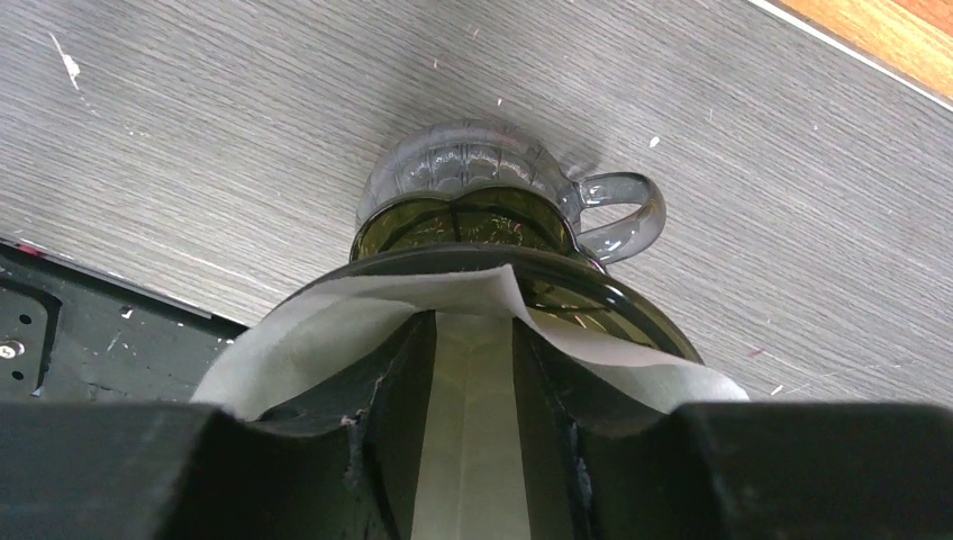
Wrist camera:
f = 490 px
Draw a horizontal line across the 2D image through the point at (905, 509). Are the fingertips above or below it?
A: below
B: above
B

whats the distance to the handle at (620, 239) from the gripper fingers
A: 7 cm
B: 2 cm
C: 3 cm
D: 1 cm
A

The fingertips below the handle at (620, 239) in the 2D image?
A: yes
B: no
A

